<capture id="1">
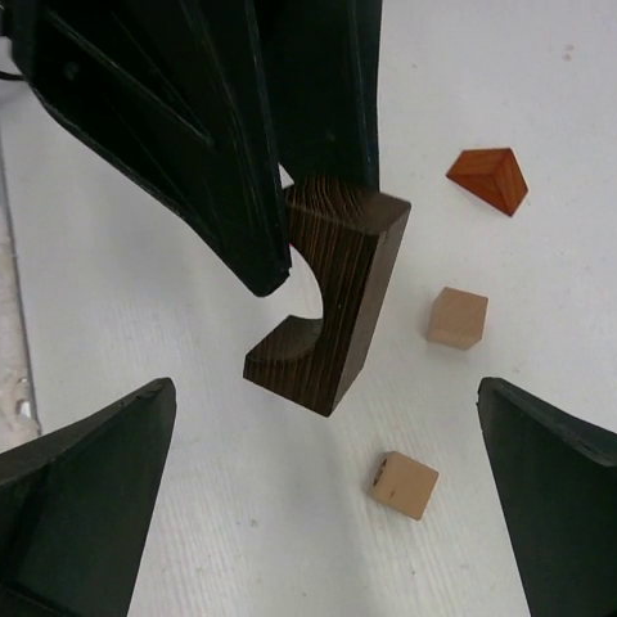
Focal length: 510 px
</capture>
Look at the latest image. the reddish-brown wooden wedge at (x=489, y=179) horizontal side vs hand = right
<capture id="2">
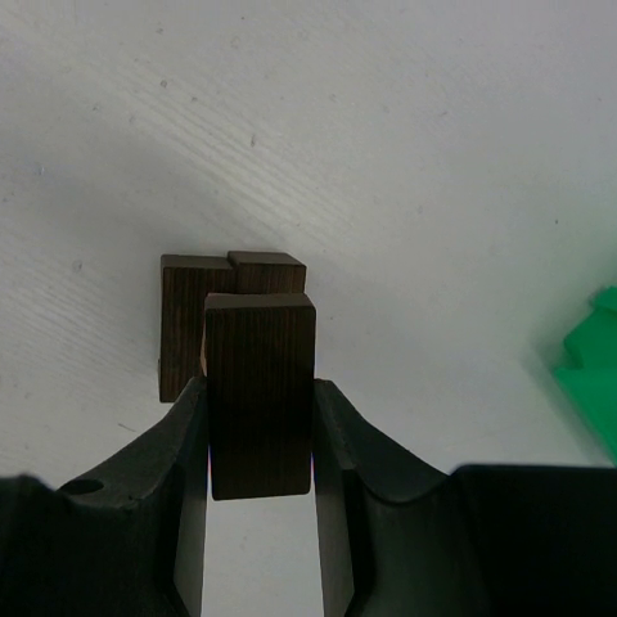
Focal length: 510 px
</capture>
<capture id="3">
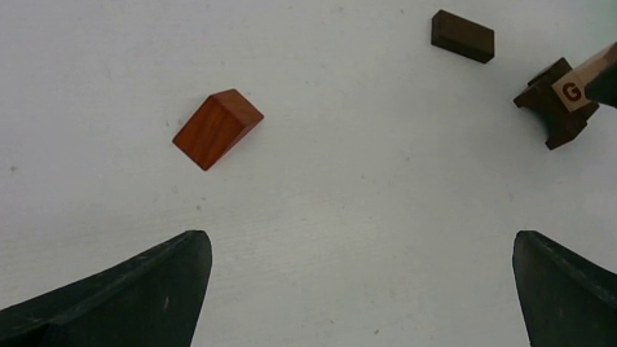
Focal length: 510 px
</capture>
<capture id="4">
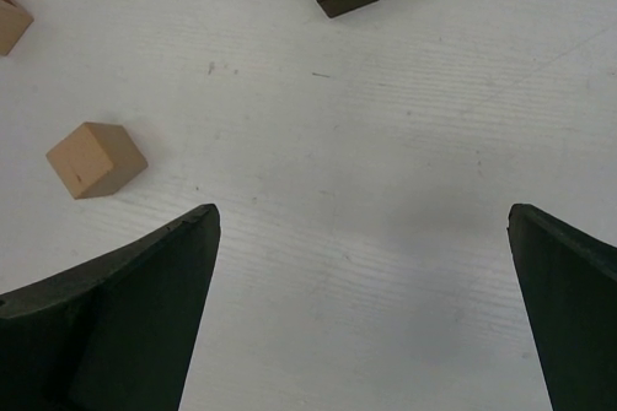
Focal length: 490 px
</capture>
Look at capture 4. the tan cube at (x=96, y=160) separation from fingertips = 7 in
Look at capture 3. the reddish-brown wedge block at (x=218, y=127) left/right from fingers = left by 4 in
